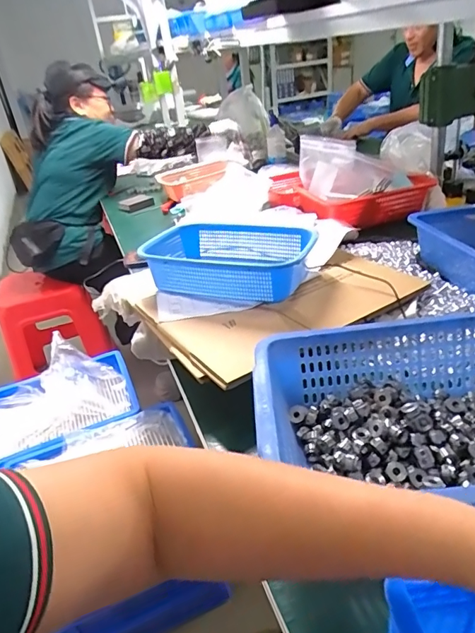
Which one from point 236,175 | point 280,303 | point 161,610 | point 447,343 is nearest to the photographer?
point 447,343

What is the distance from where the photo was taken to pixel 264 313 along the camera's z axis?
69.6 cm

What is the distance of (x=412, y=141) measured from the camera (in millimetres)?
1091

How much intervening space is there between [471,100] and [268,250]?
604 mm

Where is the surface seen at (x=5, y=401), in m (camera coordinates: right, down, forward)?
(-0.640, 0.235, 1.237)

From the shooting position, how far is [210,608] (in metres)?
1.04

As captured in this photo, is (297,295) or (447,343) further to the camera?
(297,295)

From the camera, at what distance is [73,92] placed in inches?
55.10

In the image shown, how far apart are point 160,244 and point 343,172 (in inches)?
19.40

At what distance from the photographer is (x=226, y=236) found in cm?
86.0

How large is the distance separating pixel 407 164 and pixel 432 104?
0.15 metres

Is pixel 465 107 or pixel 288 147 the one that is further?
pixel 288 147

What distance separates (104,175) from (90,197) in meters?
0.09

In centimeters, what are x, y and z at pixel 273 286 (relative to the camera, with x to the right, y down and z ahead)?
(5.4, -4.6, 68.4)

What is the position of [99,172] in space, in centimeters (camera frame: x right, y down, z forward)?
(-46.2, -48.3, 150.0)

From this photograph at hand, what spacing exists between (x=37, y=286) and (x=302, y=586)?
5.160ft

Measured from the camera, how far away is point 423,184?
40.61 inches

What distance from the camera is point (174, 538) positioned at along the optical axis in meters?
0.28

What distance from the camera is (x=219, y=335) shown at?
66.8 cm

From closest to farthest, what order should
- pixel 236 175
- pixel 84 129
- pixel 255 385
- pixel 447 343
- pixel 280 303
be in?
pixel 255 385 < pixel 447 343 < pixel 280 303 < pixel 236 175 < pixel 84 129

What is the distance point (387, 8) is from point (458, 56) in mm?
420

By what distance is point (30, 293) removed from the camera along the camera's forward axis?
5.510 ft

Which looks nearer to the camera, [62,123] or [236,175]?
[236,175]
